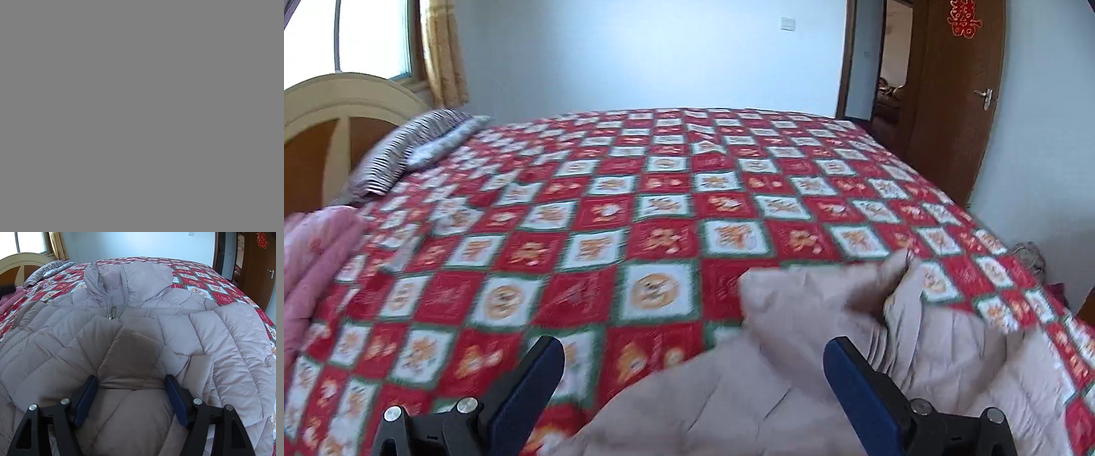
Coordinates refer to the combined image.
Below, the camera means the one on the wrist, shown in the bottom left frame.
### Please report the distance between the lens and the beige quilted puffer jacket seen at 133,307. No need to be exact.
~21cm.

### What's the spatial distance between the sleeve seen at 133,354 and the beige quilted puffer jacket seen at 133,307? No need to be exact.
~12cm.

### Quick one: depth of the spot at pixel 158,389? No need to be exact.
~11cm.

